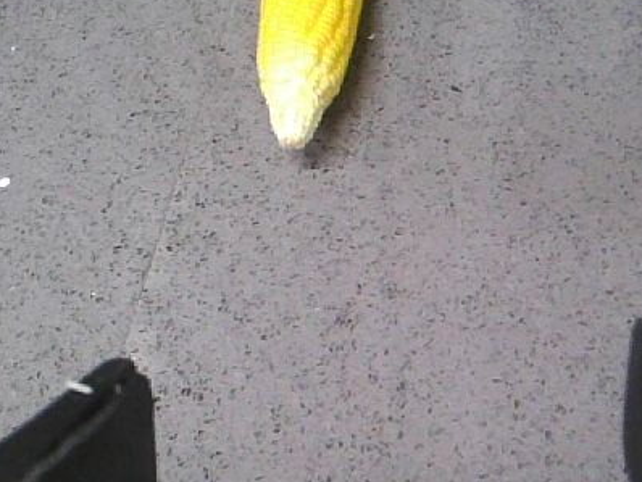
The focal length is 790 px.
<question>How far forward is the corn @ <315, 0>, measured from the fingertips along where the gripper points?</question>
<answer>I'd say 10.7 in.</answer>
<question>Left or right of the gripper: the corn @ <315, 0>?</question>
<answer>I'm going with left.</answer>
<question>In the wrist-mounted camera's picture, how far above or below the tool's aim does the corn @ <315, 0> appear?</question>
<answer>Roughly 1.0 in up.</answer>
